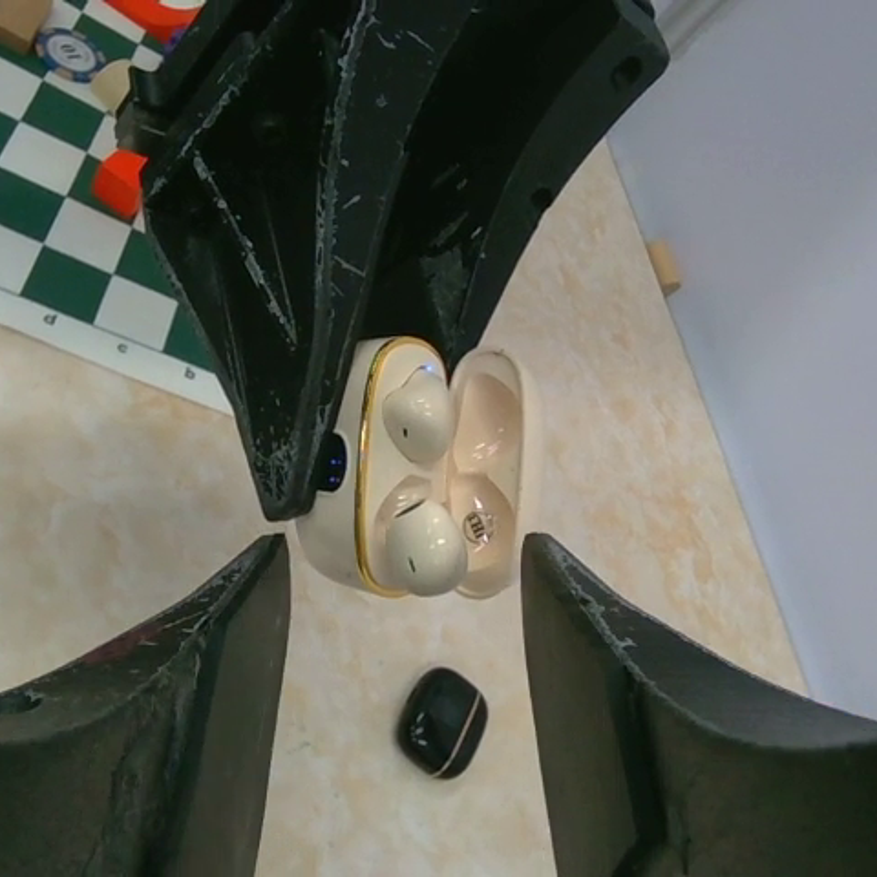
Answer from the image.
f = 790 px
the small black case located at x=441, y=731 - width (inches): 1.7
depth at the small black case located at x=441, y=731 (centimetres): 40.4
